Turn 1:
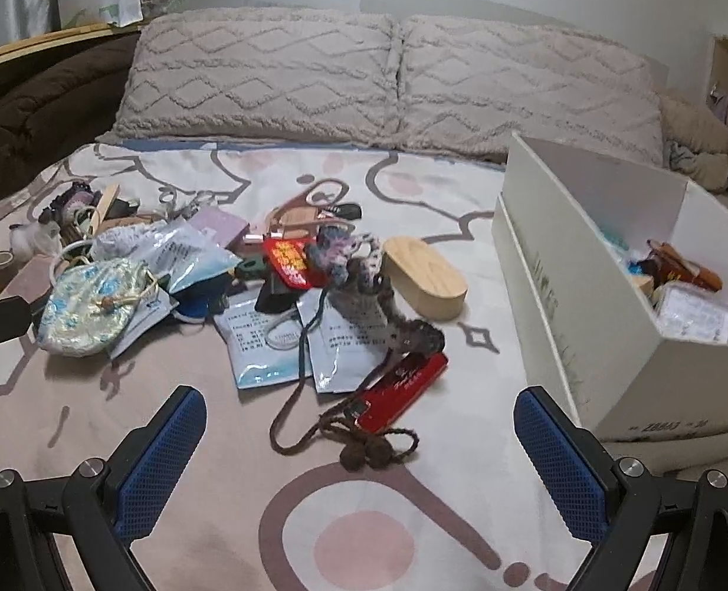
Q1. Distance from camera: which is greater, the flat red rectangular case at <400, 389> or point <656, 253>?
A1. point <656, 253>

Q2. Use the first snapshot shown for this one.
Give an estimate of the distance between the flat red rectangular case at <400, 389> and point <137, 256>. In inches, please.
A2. ~9.7 inches

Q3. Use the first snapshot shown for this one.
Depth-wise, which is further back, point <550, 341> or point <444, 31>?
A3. point <444, 31>

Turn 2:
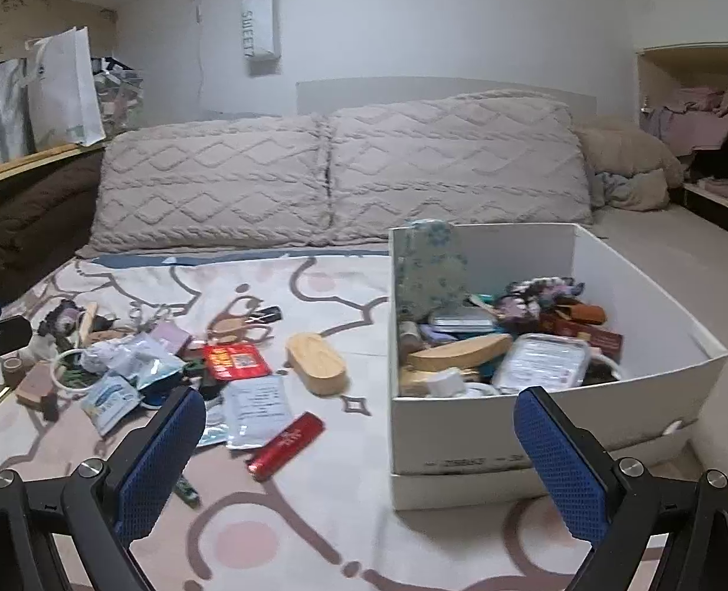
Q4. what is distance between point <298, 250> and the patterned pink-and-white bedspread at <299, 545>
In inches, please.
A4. ~23.0 inches

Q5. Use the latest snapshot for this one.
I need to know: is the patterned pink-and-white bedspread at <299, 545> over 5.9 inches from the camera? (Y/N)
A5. Y

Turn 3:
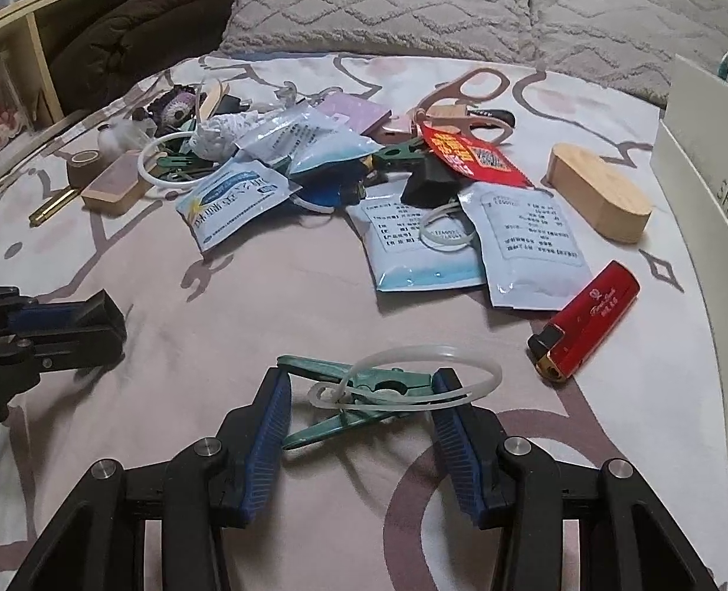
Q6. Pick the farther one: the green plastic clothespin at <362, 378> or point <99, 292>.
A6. point <99, 292>

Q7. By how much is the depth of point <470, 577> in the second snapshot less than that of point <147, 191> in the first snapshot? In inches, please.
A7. 10.4 inches

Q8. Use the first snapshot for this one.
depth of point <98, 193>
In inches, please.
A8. ~15.3 inches

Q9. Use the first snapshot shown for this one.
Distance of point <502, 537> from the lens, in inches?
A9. ~5.6 inches

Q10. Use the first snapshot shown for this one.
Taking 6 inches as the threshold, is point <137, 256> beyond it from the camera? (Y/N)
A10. Y

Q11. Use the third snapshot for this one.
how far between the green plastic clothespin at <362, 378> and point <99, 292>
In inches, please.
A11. ~5.4 inches

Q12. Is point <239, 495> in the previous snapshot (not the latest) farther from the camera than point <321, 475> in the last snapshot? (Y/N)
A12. Y

